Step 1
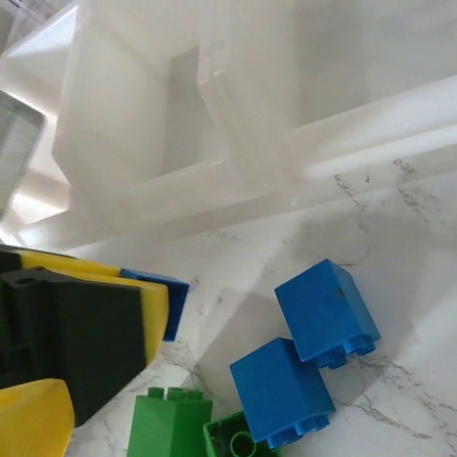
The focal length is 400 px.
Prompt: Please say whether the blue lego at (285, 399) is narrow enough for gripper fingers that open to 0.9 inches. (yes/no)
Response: No.

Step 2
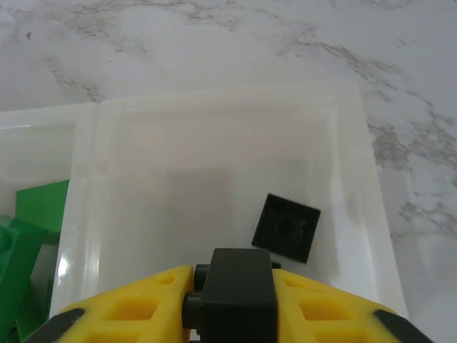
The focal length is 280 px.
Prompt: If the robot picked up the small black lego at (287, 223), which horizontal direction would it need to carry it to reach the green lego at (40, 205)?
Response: Left.

